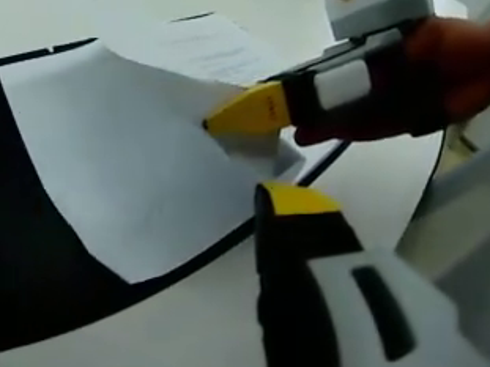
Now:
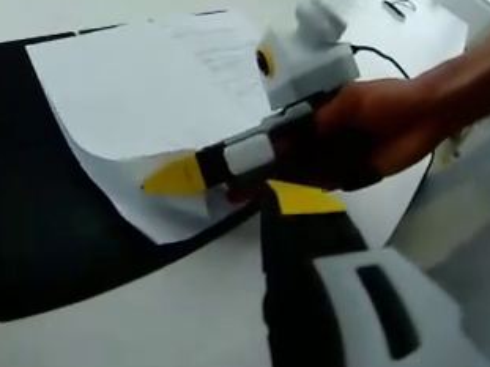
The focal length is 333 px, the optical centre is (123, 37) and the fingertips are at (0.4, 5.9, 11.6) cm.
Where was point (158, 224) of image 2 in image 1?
[146, 252]
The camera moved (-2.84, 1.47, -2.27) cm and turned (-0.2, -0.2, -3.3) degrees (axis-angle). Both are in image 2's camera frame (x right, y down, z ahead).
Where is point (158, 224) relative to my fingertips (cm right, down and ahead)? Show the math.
In image 1: (146, 252)
Lens distortion: too large to triangulate
Depth by eye ≈ 22.8 cm
Right of the camera ≈ 2.7 cm
Down from the camera ≈ 14.5 cm
From the fingertips = (right, down, depth) − fingertips = (2.7, 14.5, 22.8) − (0.4, 5.9, 11.6) = (2.3, 8.6, 11.2) cm
Between the fingers? no
